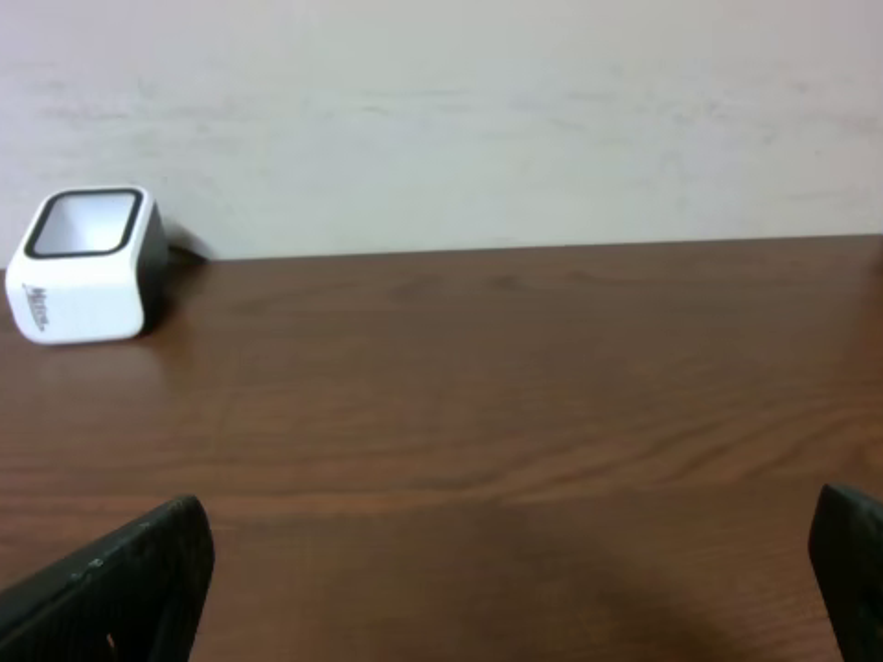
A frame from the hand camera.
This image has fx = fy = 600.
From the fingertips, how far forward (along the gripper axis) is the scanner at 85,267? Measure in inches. 12.7 inches
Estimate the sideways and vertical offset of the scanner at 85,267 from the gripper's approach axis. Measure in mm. 294 millimetres left; 62 millimetres down
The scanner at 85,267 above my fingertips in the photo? yes
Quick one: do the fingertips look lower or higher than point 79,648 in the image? higher
